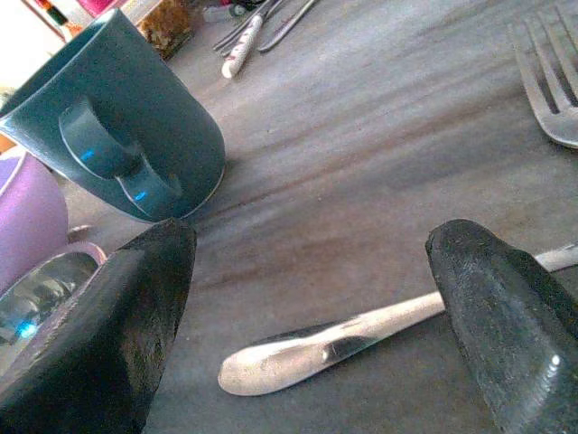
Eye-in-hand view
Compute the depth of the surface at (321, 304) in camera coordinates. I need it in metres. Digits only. 0.124
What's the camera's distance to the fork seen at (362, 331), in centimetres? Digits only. 10.9
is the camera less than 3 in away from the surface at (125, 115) No.
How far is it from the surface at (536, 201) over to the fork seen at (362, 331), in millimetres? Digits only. 64
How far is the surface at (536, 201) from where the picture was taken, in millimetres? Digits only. 105
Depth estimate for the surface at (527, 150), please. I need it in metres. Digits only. 0.117
